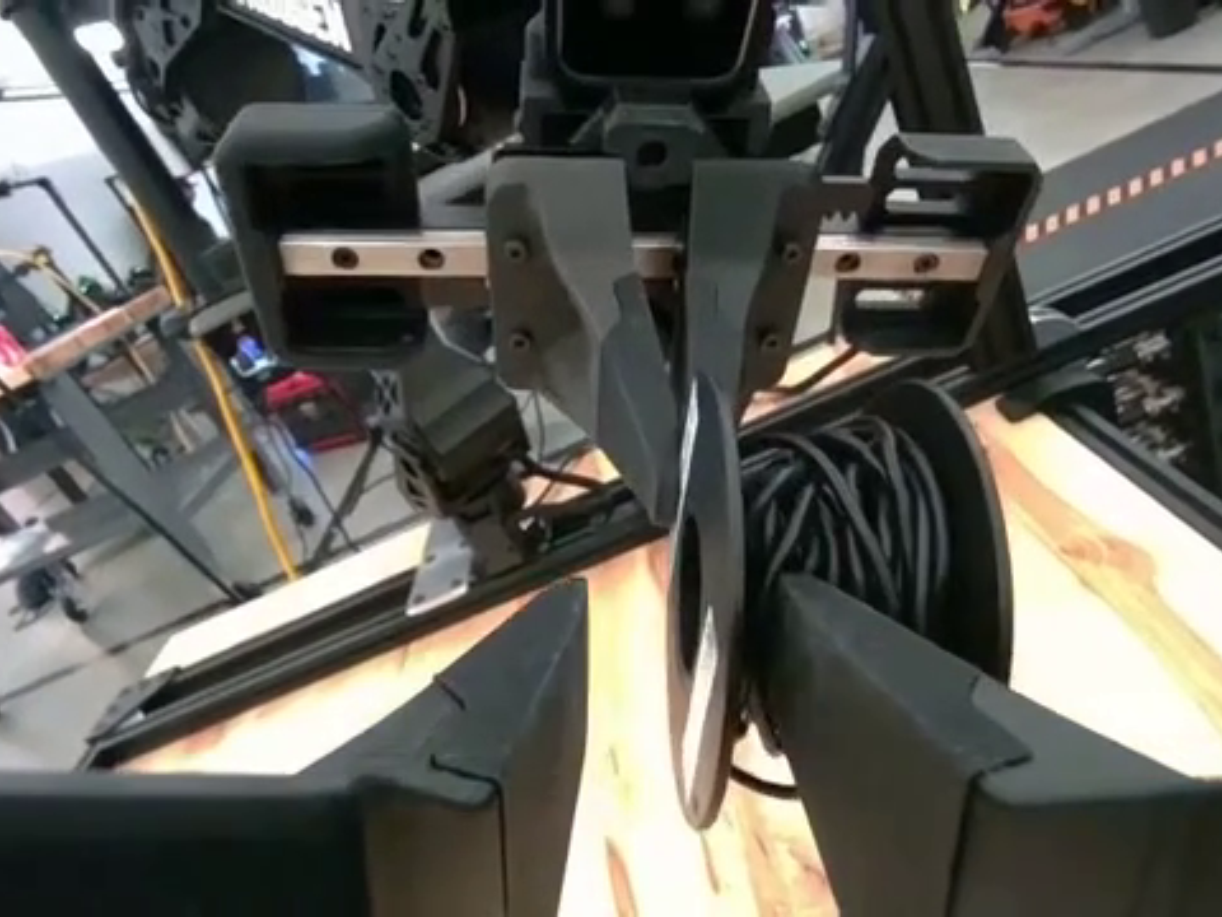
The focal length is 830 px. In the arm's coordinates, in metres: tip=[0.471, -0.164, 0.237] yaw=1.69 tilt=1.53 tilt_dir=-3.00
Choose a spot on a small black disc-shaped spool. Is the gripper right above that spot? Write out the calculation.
Small black disc-shaped spool: at (706, 536)
Where the gripper would land: (716, 660)
Offset right in the picture ≈ 0.006 m
Offset up in the picture ≈ 0.007 m
Picture right, in the arm's axes = (cos(yaw), sin(yaw)) = (cos(1.69), sin(1.69)) = (-0.119, 0.993)
Picture up, in the arm's axes = (-sin(yaw), cos(yaw)) = (-0.993, -0.119)
Move = offset right · picture right + offset up · picture up = 0.006 · (-0.119, 0.993) + 0.007 · (-0.993, -0.119) = (-0.008, 0.005) m
Goal = tip + move = (0.471, -0.164) + (-0.008, 0.005) = (0.463, -0.159) m
Length of the move = √((-0.008)² + 0.005²) = 0.009 m
Lined up (within 0.02 m)? 0.009 < 0.02, so yes
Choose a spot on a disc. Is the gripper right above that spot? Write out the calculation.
Disc: at (973, 622)
Where the gripper would land: (716, 660)
Offset right in the picture ≈ 0.034 m
Offset up in the picture ≈ 0.001 m
Picture right, in the arm's axes = (cos(yaw), sin(yaw)) = (cos(1.69), sin(1.69)) = (-0.119, 0.993)
Picture up, in the arm's axes = (-sin(yaw), cos(yaw)) = (-0.993, -0.119)
Move = offset right · picture right + offset up · picture up = 0.034 · (-0.119, 0.993) + 0.001 · (-0.993, -0.119) = (-0.005, 0.034) m
Goal = tip + move = (0.471, -0.164) + (-0.005, 0.034) = (0.466, -0.130) m
Length of the move = √((-0.005)² + 0.034²) = 0.034 m
Lined up (within 0.02 m)? 0.034 ≥ 0.02, so no
